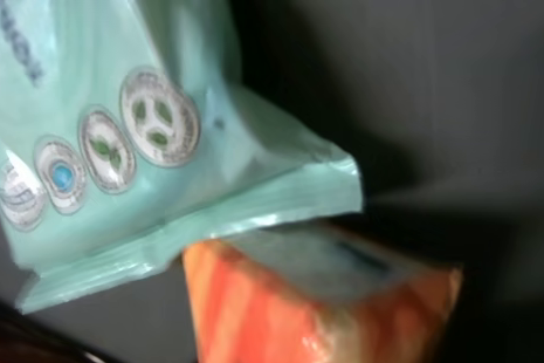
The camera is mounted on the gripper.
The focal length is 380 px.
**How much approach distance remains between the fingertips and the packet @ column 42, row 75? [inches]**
~0.6 in

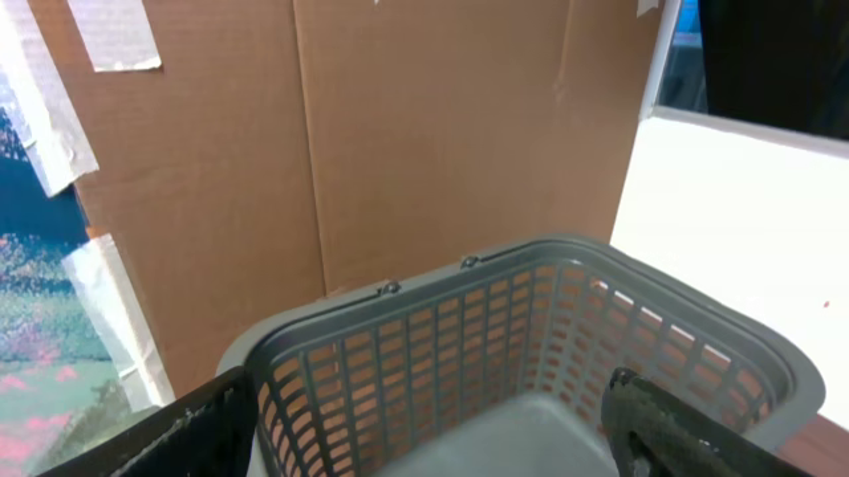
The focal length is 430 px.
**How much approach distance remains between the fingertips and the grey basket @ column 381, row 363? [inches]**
~10.3 in

